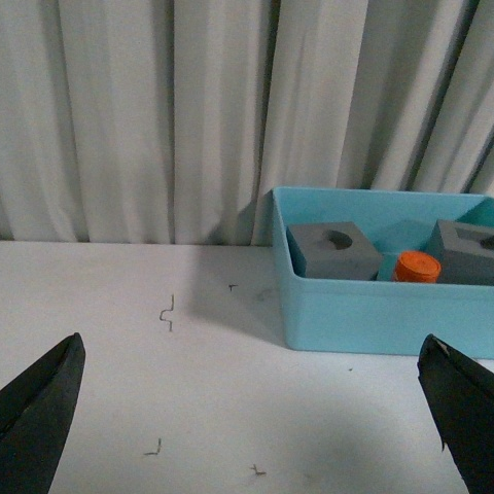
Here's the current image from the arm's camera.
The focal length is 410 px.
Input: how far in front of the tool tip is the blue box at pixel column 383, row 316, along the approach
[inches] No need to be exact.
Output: 10 in forward.
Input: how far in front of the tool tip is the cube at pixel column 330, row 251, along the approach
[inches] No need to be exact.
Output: 13 in forward.
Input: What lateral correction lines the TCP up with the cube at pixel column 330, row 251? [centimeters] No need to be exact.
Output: It comes to 14 cm right.
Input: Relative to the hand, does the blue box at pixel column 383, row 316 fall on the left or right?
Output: Pretty sure it's right.
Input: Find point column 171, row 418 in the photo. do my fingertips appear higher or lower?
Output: In the photo, the fingertips appear higher than point column 171, row 418.
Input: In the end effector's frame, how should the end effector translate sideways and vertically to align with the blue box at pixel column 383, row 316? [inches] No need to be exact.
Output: You'd move 7 in right and 8 in down.
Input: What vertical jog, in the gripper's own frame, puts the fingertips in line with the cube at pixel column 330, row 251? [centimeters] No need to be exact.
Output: It's 17 cm down.
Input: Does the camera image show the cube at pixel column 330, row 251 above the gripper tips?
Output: Yes.
